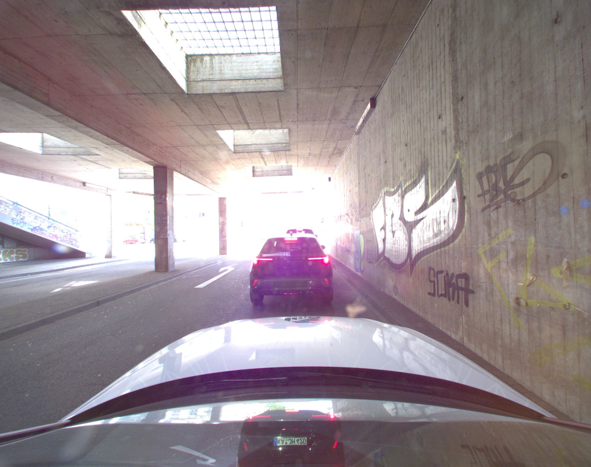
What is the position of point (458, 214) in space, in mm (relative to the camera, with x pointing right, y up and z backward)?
(2017, 218, -2802)

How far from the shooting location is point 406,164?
4129 mm

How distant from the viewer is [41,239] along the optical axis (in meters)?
13.4

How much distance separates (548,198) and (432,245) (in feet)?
5.49

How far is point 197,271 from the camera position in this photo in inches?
361

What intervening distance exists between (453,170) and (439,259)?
48.9 inches

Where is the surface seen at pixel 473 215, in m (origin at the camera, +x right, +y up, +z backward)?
(2.03, 0.20, -2.59)

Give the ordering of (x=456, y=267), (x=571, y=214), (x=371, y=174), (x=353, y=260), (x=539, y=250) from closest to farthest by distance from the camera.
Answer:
1. (x=571, y=214)
2. (x=539, y=250)
3. (x=456, y=267)
4. (x=371, y=174)
5. (x=353, y=260)

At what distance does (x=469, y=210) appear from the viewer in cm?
265

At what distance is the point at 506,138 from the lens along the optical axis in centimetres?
217

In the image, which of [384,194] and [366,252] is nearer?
[384,194]

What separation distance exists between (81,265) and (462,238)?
17337mm

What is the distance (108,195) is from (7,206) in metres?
4.63

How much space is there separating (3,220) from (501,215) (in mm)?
19360

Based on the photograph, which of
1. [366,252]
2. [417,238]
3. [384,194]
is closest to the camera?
[417,238]

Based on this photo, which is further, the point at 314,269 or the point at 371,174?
the point at 371,174

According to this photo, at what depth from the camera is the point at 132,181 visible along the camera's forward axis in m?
13.2

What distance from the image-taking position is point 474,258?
101 inches

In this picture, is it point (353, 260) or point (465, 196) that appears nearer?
point (465, 196)

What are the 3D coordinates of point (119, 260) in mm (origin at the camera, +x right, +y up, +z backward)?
(-12193, -1882, -14945)

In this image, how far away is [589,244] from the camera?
1562 mm

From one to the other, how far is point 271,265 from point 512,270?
3508mm

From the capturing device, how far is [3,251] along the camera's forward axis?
1260cm
